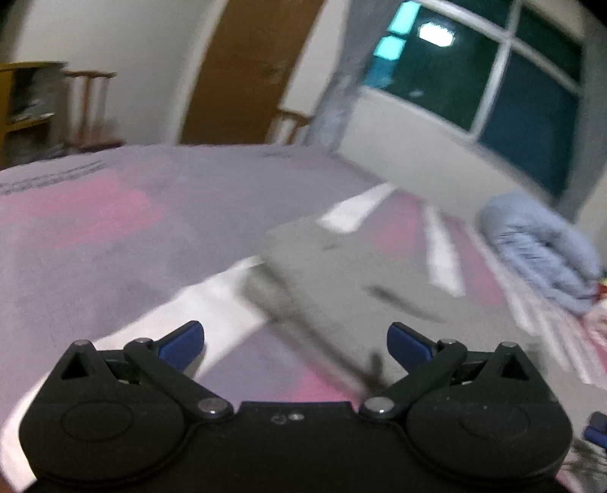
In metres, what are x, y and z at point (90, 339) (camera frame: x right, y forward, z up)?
(-0.119, 0.125, -0.047)

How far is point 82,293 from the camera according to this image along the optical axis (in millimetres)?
149

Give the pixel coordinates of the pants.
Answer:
(342, 273)

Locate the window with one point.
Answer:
(493, 76)

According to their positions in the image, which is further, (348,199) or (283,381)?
(348,199)

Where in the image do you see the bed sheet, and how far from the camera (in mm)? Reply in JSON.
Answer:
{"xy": [114, 228], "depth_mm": 222}

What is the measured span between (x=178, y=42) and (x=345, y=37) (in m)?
1.278

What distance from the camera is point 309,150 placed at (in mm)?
1023

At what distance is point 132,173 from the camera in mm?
322

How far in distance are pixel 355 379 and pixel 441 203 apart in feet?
5.732

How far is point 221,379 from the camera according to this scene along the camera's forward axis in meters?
0.147

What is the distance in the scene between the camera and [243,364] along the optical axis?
0.537ft

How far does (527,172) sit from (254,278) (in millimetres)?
2034

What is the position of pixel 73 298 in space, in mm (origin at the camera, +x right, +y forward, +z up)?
(-147, 141, -26)

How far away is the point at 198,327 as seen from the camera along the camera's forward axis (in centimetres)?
13.0

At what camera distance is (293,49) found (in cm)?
154.7

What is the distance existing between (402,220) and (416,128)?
125.9 cm

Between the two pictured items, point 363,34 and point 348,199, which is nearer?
point 348,199

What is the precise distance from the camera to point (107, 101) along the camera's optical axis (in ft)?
4.671

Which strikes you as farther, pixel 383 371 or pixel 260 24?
pixel 260 24
